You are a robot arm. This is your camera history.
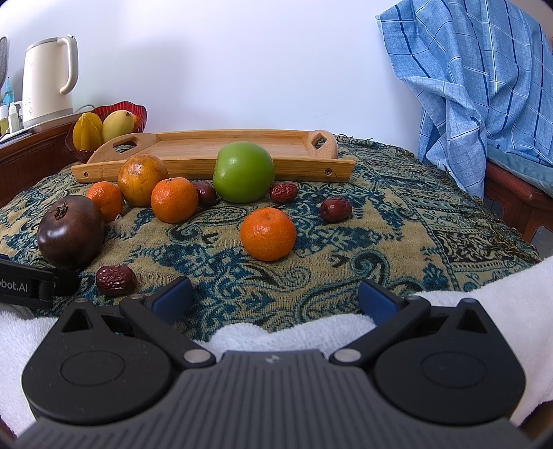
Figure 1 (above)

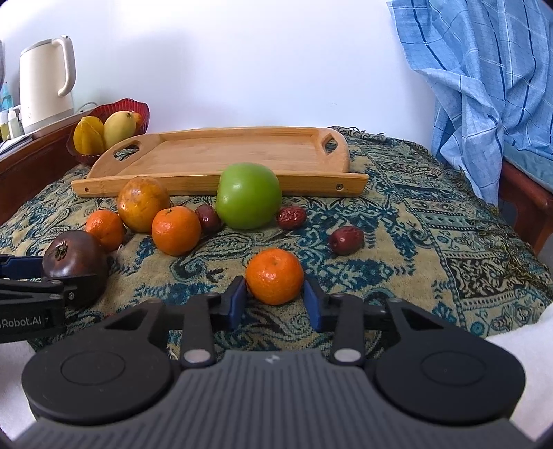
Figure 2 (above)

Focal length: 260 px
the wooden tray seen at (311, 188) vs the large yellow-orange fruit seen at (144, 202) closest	large yellow-orange fruit
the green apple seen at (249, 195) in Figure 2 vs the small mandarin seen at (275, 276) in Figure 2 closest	small mandarin
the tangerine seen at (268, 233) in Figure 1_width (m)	0.03
